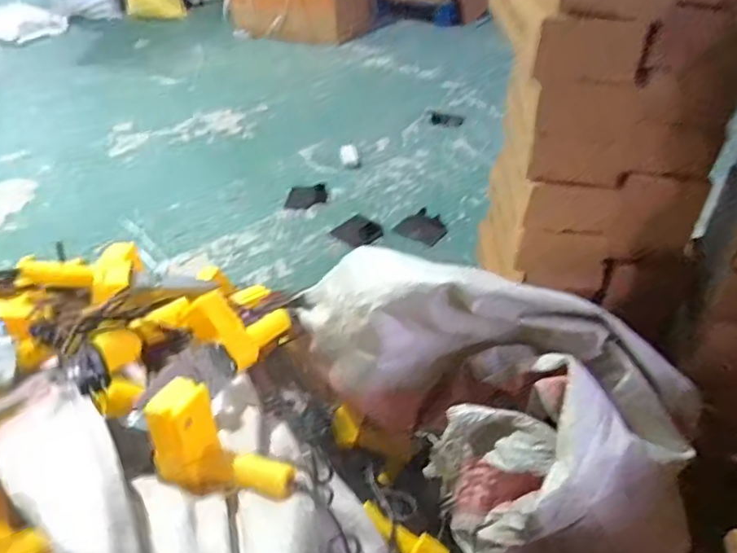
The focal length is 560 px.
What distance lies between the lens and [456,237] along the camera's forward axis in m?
1.551

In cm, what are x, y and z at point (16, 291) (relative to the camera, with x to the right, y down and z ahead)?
(-52.8, 2.3, 87.0)

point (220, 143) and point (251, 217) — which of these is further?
point (220, 143)

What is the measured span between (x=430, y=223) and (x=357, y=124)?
0.737 meters

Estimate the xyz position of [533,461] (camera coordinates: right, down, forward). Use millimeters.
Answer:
(204, 228, 687)

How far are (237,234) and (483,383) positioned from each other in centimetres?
99.8

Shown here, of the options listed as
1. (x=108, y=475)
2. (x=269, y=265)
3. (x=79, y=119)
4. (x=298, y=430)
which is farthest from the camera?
(x=79, y=119)

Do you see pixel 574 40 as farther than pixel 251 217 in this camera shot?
No

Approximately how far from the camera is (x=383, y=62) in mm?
2628

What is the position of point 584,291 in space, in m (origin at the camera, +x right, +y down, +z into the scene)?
(0.339, 0.023, 0.870)

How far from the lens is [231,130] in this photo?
2097 mm

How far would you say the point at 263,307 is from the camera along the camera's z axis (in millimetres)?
1043

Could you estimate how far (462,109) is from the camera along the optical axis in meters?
2.184

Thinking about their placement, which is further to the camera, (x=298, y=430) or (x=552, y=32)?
(x=298, y=430)

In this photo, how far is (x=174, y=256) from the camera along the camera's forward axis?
5.165 ft

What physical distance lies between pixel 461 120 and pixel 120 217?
1241 millimetres

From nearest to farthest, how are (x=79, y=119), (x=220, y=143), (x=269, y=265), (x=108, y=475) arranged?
(x=108, y=475) → (x=269, y=265) → (x=220, y=143) → (x=79, y=119)

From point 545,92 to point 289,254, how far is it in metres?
0.967

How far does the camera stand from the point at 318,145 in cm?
204.5

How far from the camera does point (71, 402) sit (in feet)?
1.979

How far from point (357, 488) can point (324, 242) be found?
83.0 centimetres

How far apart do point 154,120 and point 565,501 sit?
87.62 inches

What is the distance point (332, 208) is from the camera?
5.680 feet
